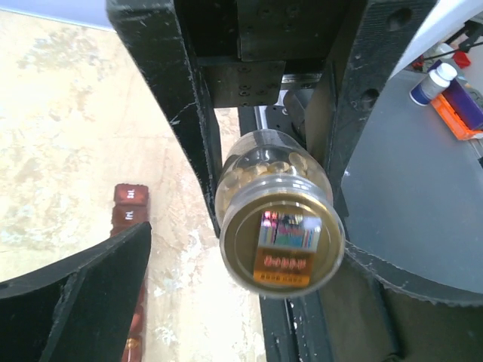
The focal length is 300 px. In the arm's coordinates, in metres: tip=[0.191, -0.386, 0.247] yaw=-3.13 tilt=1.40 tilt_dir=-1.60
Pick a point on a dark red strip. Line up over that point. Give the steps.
Dark red strip: at (128, 215)
Spot straight below the gripper: (230, 231)
Error right in the picture ≈ -0.083 m
Error up in the picture ≈ 0.092 m
Picture right, in the arm's axes = (cos(yaw), sin(yaw)) = (cos(-3.13), sin(-3.13)) = (-1.000, -0.012)
Picture up, in the arm's axes = (-sin(yaw), cos(yaw)) = (0.012, -1.000)
Move = error right × picture right + error up × picture up = -0.083 × (-1.000, -0.012) + 0.092 × (0.012, -1.000) = (0.084, -0.091) m
New position = tip + move = (0.191, -0.386) + (0.084, -0.091) = (0.275, -0.477) m
Length of the move = √(0.084² + (-0.091)²) = 0.124 m
Lined up before moving (within 0.02 m)? 0.124 ≥ 0.02, so no
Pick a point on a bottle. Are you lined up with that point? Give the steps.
Bottle: at (279, 226)
Spot straight below the gripper: (230, 231)
Error right in the picture ≈ 0.004 m
Error up in the picture ≈ -0.021 m
Picture right, in the arm's axes = (cos(yaw), sin(yaw)) = (cos(-3.13), sin(-3.13)) = (-1.000, -0.012)
Picture up, in the arm's axes = (-sin(yaw), cos(yaw)) = (0.012, -1.000)
Move = error right × picture right + error up × picture up = 0.004 × (-1.000, -0.012) + (-0.021) × (0.012, -1.000) = (-0.004, 0.021) m
New position = tip + move = (0.191, -0.386) + (-0.004, 0.021) = (0.187, -0.365) m
Length of the move = √((-0.004)² + 0.021²) = 0.021 m
Lined up (within 0.02 m)? 0.021 ≥ 0.02, so no
